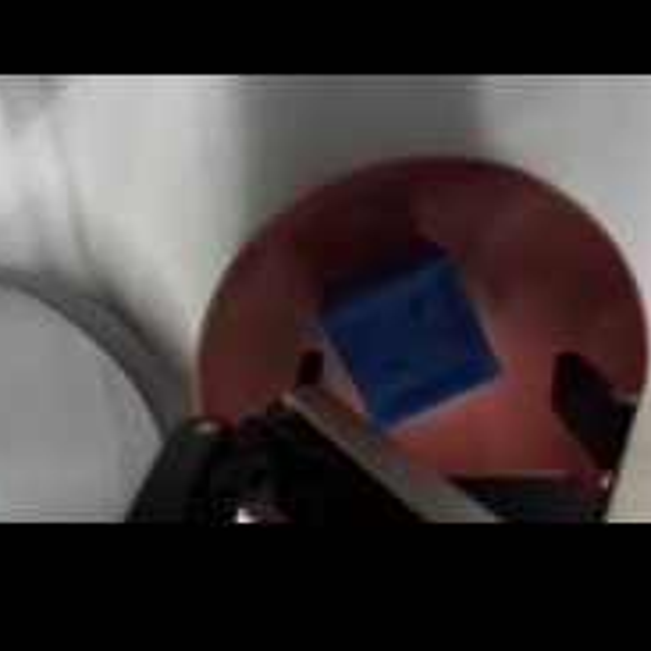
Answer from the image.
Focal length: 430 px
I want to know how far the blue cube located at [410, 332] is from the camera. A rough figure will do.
17cm
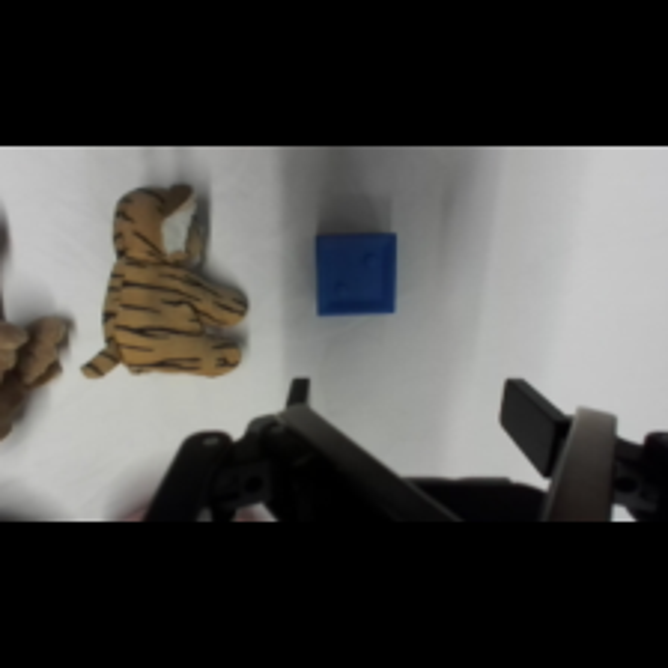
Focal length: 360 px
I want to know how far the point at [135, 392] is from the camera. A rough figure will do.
31cm
